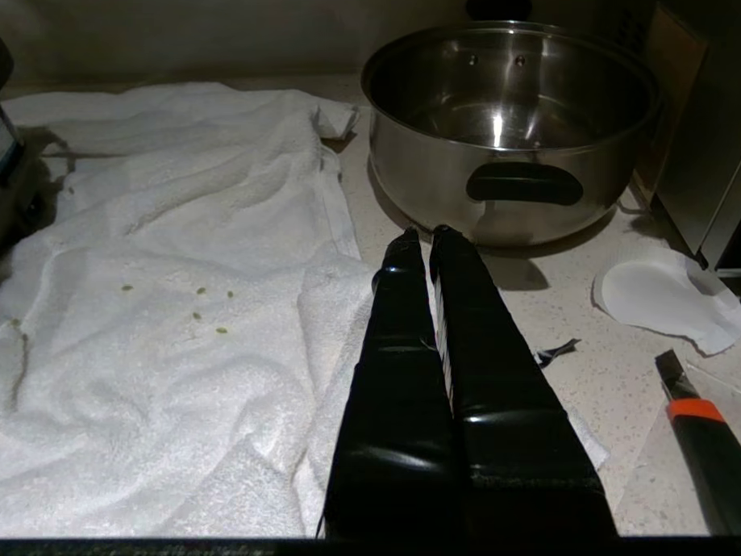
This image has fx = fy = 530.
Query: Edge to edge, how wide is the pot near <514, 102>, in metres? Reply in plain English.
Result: About 0.216 meters across.
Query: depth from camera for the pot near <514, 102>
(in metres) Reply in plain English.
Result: The camera is 0.561 meters from the pot near <514, 102>.
